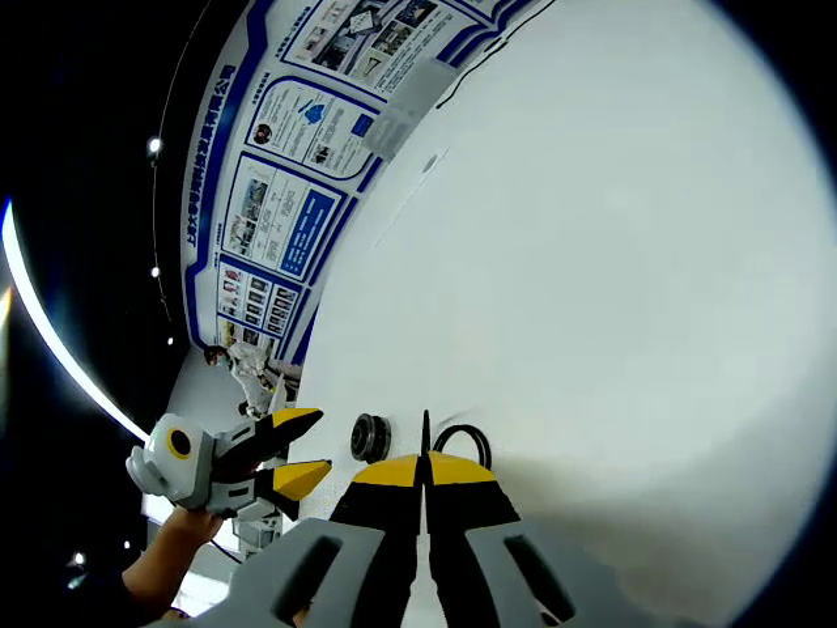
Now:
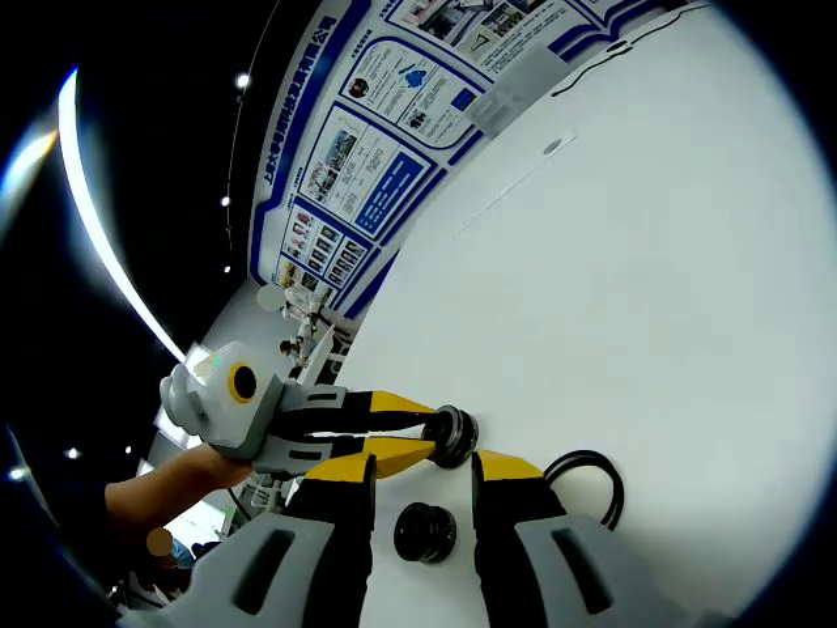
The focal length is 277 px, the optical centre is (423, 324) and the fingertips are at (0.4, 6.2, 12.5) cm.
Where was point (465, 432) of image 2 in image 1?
[378, 433]
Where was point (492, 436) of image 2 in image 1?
[401, 432]
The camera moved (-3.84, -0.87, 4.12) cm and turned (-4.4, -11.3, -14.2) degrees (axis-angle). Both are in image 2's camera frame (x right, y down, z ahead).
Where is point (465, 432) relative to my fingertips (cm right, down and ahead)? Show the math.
Same point in image 1: (378, 433)
Lens distortion: too large to triangulate
Depth by eye: about 16.7 cm
Right of the camera: about 2.7 cm
Down from the camera: about 7.0 cm
Offset = (right, down, depth) - fingertips = (2.7, 7.0, 16.7) - (0.4, 6.2, 12.5) = (2.3, 0.8, 4.2) cm
Is that point where the fingertips would close? no
